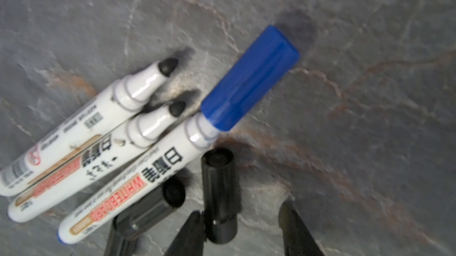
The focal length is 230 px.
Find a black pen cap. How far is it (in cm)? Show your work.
Position in the image: (219, 193)
Endpoints: (219, 148), (224, 244)
Span in the image = sqrt((224 - 219)**2 + (244 - 148)**2) = 96 px
Physical span ~ 3.6 cm
Distance = focal length * physical span / span in the image = 230 * 3.6 / 96 = 8.6 cm
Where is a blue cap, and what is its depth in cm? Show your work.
Position in the image: (249, 79)
Endpoints: (233, 66), (264, 95)
Span in the image = sqrt((264 - 233)**2 + (95 - 66)**2) = 42 px
Physical span ~ 1.3 cm
Distance = focal length * physical span / span in the image = 230 * 1.3 / 42 = 7.1 cm
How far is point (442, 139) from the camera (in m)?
0.072
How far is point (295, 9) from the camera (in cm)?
7.0
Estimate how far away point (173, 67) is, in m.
0.078
